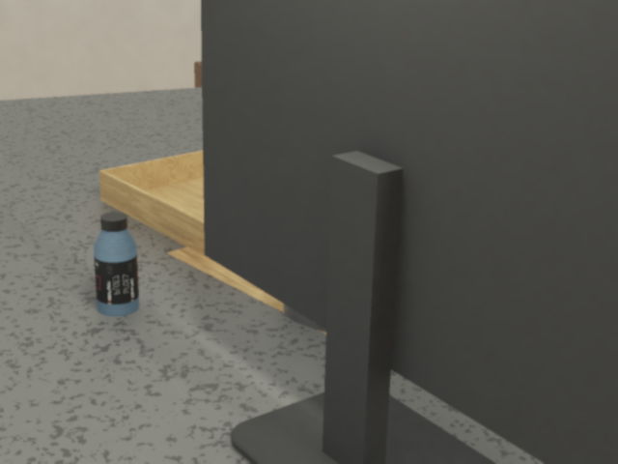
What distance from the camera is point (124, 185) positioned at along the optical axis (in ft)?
4.717

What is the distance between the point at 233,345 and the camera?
3.531ft

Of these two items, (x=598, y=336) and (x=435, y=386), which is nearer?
(x=598, y=336)

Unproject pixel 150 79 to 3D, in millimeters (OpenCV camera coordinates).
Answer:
(-705, -675, 4409)

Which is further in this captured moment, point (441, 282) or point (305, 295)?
point (305, 295)

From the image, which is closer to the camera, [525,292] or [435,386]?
[525,292]

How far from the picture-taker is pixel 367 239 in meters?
0.761

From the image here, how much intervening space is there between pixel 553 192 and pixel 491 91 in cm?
8.2

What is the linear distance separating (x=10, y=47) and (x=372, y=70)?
147.12 inches

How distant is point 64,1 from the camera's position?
4.192m

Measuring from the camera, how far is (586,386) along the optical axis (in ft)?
2.124

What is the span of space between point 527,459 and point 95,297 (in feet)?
1.814

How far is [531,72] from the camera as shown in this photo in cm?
63.3

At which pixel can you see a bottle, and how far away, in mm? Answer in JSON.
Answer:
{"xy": [116, 267], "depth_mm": 1114}

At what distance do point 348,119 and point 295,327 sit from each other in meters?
0.385

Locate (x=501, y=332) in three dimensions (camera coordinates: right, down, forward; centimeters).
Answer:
(13.6, 7.1, 70.1)

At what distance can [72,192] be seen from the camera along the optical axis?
1.536 m

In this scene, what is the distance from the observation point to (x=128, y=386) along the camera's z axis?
0.990m
